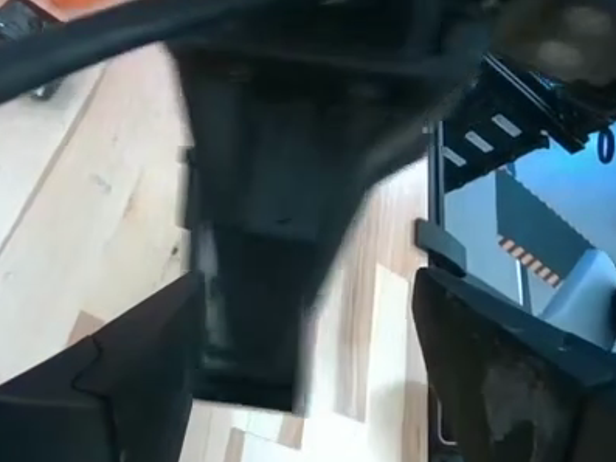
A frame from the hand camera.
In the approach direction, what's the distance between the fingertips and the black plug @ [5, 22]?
About 6.0 in

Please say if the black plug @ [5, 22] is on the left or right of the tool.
Left

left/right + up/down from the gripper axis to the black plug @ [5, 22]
5.3 in to the left, then 2.2 in up

